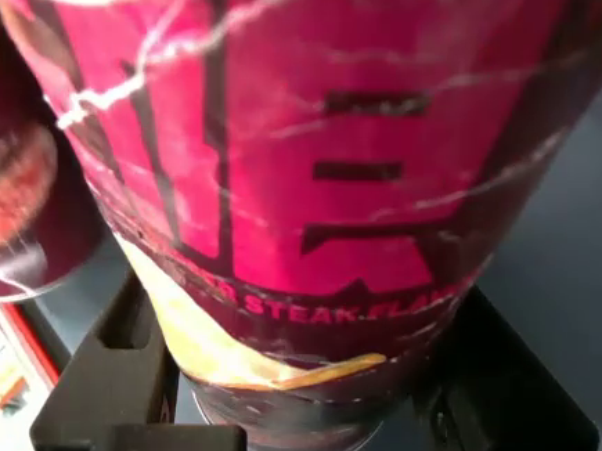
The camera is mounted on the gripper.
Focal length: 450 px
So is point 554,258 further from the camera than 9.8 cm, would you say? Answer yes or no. Yes.
